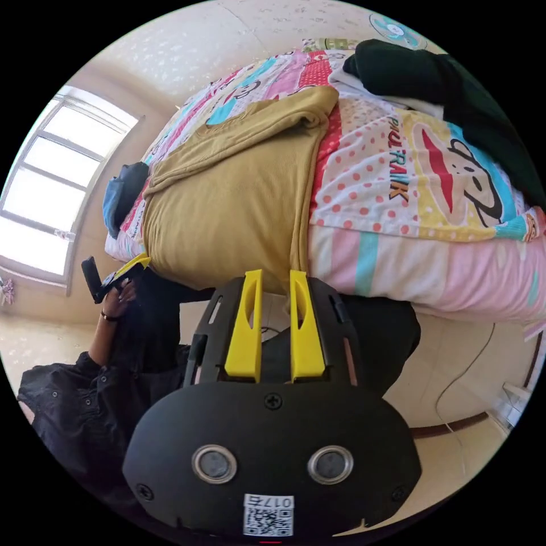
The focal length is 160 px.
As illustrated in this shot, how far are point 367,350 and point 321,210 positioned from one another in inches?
6.87

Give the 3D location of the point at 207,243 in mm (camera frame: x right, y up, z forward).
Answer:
(-103, 55, 238)

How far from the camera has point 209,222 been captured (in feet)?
0.771

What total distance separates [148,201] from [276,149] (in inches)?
16.13

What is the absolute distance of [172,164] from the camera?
1.117 ft

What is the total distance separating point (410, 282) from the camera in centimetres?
13.8

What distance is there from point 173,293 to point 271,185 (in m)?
0.569

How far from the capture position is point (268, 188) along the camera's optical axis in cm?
19.2

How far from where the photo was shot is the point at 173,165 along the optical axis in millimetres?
337

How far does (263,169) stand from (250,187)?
0.034m

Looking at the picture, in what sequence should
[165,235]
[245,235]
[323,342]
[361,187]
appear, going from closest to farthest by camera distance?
1. [323,342]
2. [361,187]
3. [245,235]
4. [165,235]

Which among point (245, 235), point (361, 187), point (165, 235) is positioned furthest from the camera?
point (165, 235)

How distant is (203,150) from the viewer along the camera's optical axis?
0.983 ft

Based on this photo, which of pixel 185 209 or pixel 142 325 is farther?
pixel 142 325

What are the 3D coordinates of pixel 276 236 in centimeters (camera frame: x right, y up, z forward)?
(0.5, 5.1, 19.0)

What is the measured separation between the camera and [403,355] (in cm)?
14.8

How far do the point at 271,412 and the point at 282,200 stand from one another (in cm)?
20.0

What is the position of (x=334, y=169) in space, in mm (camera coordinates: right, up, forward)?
(76, 132, 160)

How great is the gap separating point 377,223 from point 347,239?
0.123 feet

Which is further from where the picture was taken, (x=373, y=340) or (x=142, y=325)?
(x=142, y=325)

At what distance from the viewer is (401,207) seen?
0.417 feet

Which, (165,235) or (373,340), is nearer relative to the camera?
(373,340)

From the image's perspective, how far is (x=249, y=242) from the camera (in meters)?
0.205
